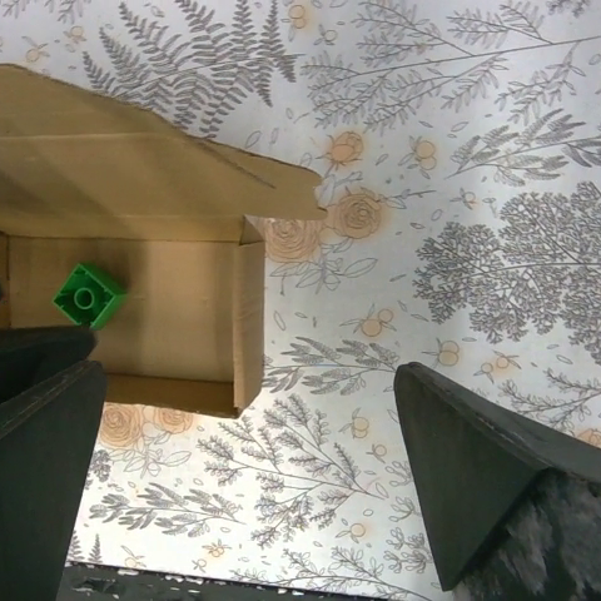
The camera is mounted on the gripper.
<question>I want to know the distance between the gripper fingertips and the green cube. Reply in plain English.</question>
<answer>Measured at the fingertips, my distance to the green cube is 22.1 centimetres.</answer>
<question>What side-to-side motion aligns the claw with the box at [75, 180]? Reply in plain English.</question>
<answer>Measured left/right from the fingertips, the box sits 8.0 centimetres left.</answer>
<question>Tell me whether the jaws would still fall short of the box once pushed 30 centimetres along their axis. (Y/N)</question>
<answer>N</answer>
